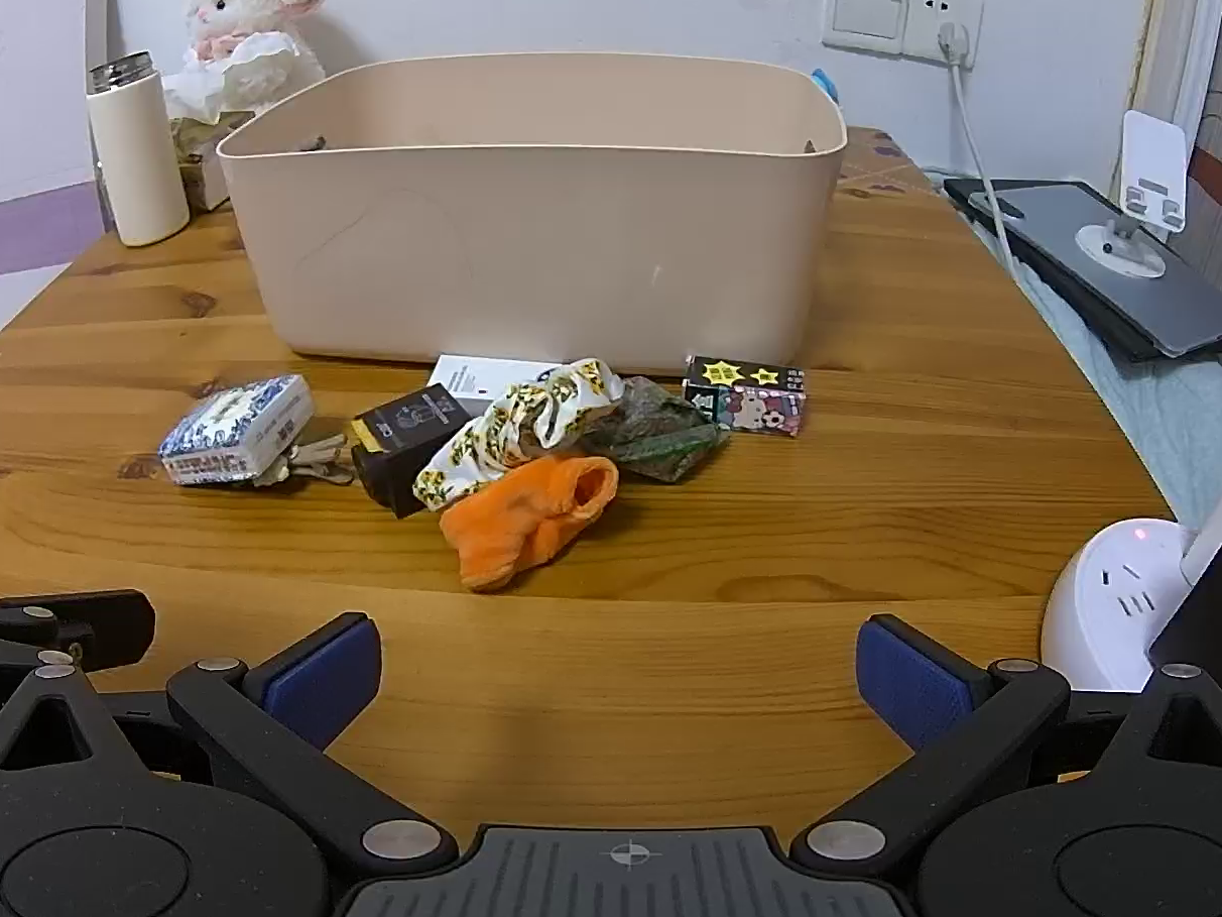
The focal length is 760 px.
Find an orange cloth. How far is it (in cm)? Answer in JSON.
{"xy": [533, 518], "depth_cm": 25.6}
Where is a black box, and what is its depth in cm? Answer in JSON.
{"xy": [412, 440], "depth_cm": 27.5}
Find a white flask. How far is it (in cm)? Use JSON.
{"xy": [135, 152], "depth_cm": 46.0}
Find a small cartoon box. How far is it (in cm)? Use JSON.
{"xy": [747, 396], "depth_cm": 31.8}
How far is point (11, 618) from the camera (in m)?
0.108
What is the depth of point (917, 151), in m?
0.752
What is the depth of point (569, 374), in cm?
25.6
